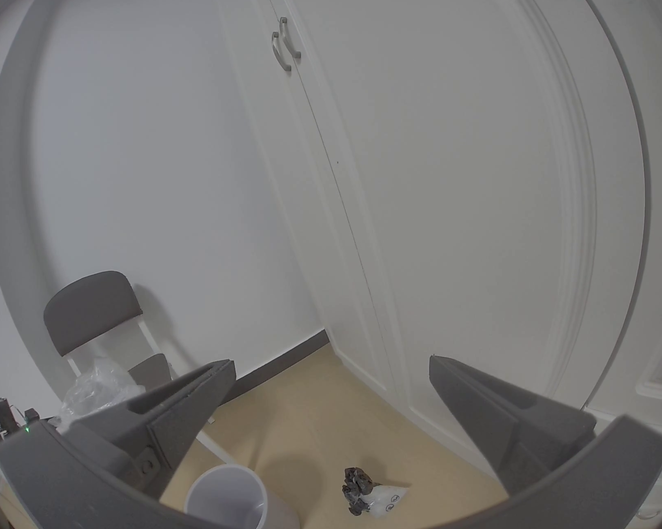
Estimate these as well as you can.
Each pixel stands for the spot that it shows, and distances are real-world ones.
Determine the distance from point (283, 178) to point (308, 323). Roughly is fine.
739 mm
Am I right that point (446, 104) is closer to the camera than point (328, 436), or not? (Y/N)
Y
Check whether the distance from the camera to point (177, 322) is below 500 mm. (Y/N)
N
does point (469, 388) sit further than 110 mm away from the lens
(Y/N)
N
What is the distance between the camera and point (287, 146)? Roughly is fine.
462 mm
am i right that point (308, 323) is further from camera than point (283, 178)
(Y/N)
Y
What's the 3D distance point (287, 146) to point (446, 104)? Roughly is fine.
394 mm
